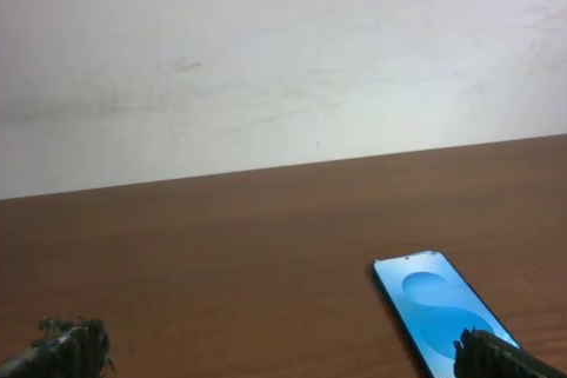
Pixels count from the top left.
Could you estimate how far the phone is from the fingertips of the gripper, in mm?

269 mm.

